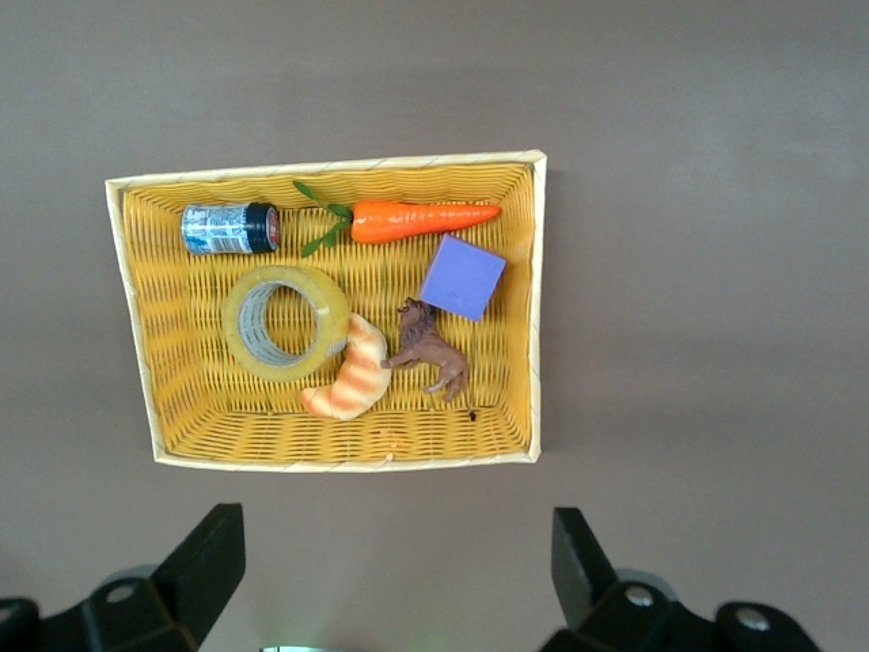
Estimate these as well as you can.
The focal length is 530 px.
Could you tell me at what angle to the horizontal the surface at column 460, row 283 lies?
1°
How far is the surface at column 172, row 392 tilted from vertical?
19°
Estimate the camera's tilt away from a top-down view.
12°
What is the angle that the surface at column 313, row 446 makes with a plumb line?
26°
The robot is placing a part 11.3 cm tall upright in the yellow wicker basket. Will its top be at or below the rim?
No
